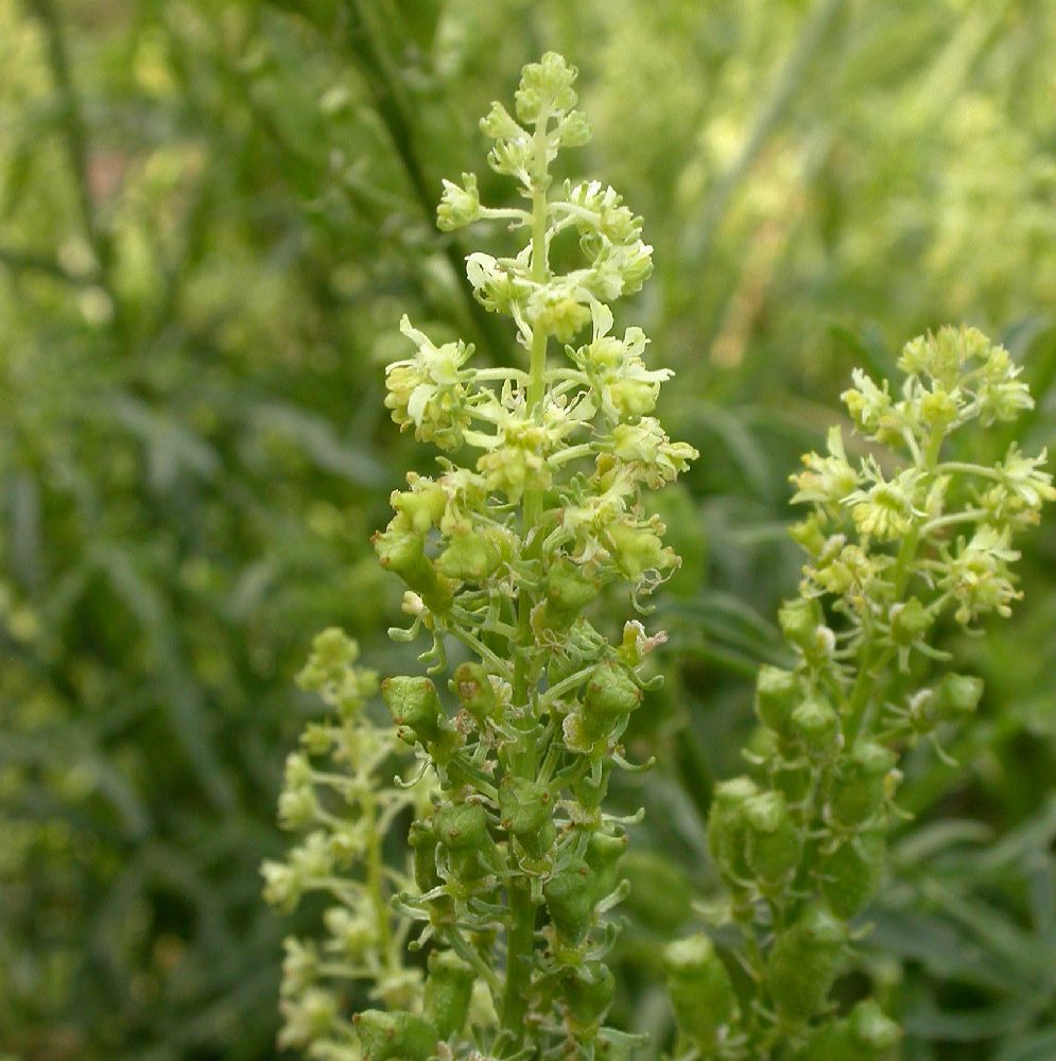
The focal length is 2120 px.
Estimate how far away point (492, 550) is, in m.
0.206
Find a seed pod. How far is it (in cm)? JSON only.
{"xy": [805, 964], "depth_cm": 23.6}
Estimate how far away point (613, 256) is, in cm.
21.1
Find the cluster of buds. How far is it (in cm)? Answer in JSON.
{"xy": [341, 858], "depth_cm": 25.1}
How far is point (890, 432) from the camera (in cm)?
23.8
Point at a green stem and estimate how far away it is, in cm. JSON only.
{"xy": [528, 666], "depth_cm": 21.6}
